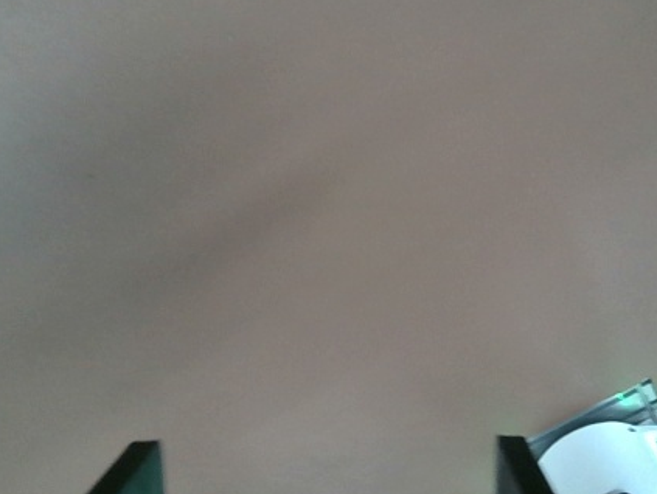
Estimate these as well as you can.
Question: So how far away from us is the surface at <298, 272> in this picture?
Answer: 0.545 m.

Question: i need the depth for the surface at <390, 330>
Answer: 0.587 m.

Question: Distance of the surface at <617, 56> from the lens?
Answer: 0.465 m.

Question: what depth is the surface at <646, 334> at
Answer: 0.621 m.

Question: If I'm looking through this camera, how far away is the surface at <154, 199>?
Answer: 0.499 m.

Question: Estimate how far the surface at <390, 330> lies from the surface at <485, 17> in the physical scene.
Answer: 0.298 m.

